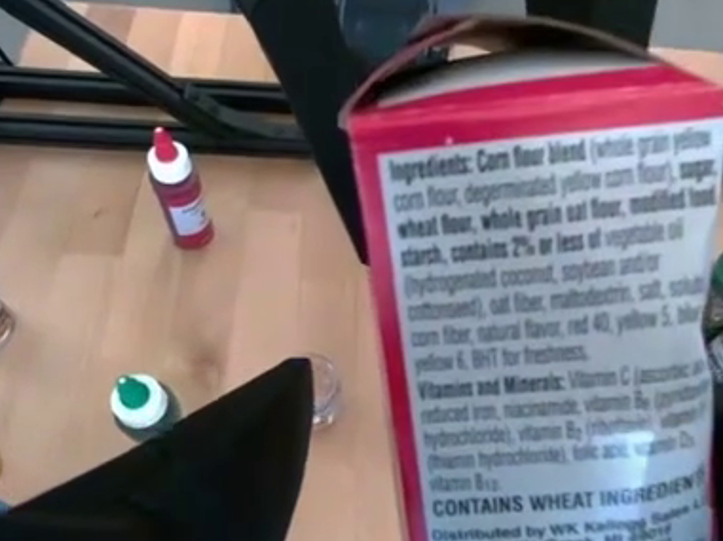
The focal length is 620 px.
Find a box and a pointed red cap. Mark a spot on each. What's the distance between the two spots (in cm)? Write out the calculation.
Box: pixel (537, 147), depth ≈ 6.2 cm
Pointed red cap: pixel (162, 143), depth ≈ 41.6 cm
Difference across the image ≈ 20.8 cm
Depth difference = 41.6 − 6.2 = 35.4 cm
Distance = √(difference across the image² + depth difference²) = √(20.8² + 35.4²) = 41.1 cm
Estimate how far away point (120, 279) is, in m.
0.48
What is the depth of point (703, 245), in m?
0.07
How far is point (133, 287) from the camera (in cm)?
47.9
